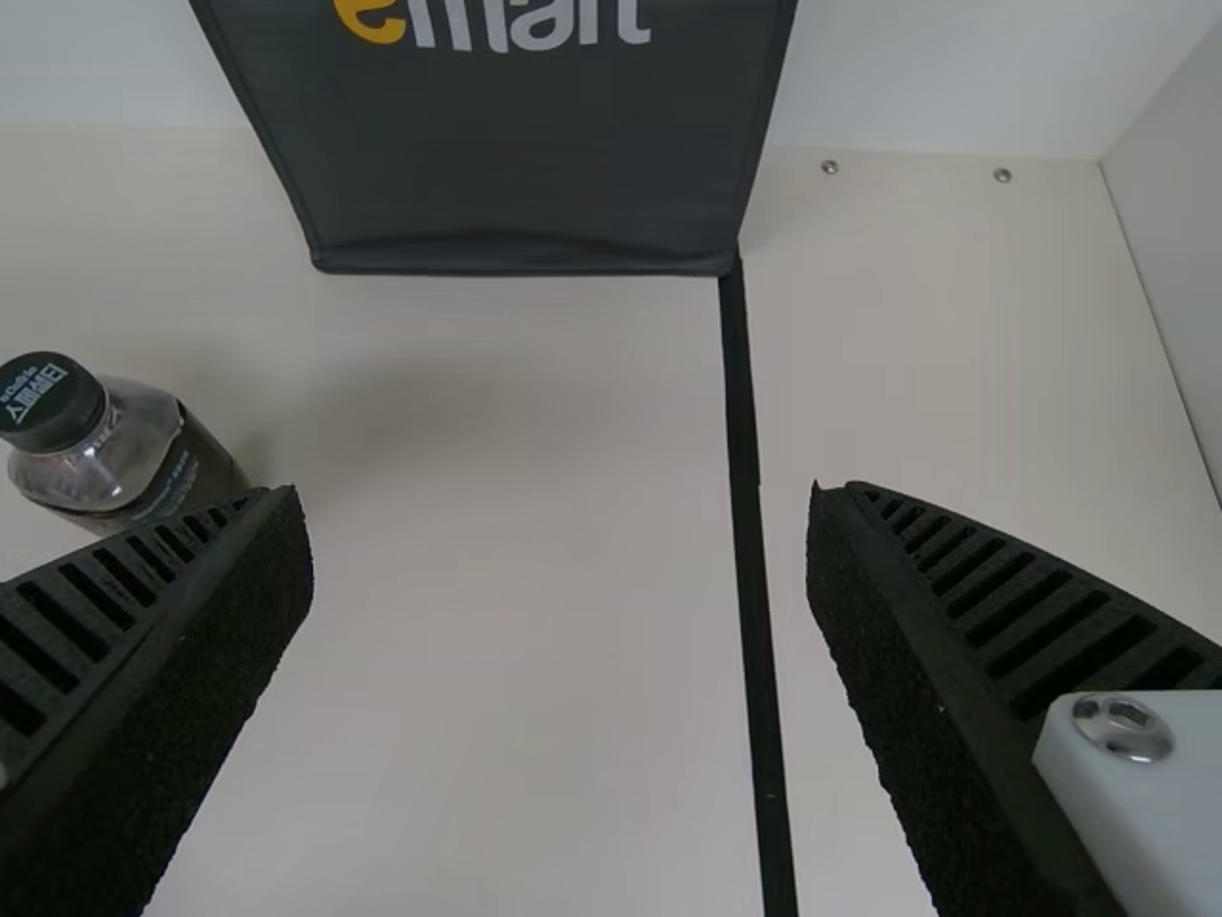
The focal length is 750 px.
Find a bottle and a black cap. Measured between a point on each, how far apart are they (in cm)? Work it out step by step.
Bottle: at (107, 449), depth: about 31.8 cm
Black cap: at (52, 402), depth: about 29.5 cm
Offset across the image: about 2.0 cm
Depth offset = 31.8 - 29.5 = 2.3 cm
Total distance = sqrt(offset across the image^2 + depth offset^2) = sqrt(2.0^2 + 2.3^2) = 3.0 cm
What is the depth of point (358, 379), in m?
0.49
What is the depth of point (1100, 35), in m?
0.51
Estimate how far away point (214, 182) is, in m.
0.55
